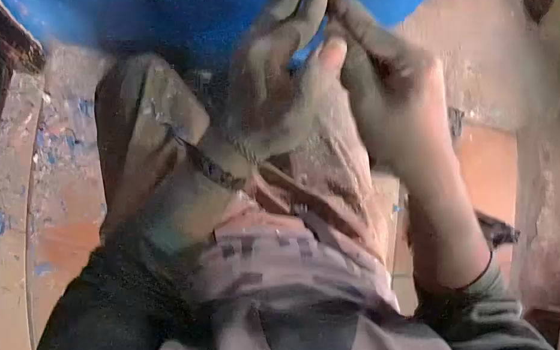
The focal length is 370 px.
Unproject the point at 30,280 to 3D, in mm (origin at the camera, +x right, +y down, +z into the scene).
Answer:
(-518, 246, 622)

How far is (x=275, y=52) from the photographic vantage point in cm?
22.4

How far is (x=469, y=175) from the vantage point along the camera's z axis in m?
0.87

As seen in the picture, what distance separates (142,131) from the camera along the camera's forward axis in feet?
1.50

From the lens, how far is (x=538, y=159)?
94.9 centimetres

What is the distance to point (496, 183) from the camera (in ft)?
2.91

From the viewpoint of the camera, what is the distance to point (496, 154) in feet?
2.92

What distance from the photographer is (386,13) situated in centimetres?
39.1

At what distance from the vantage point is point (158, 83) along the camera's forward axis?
0.50 m

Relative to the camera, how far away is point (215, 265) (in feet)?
1.21
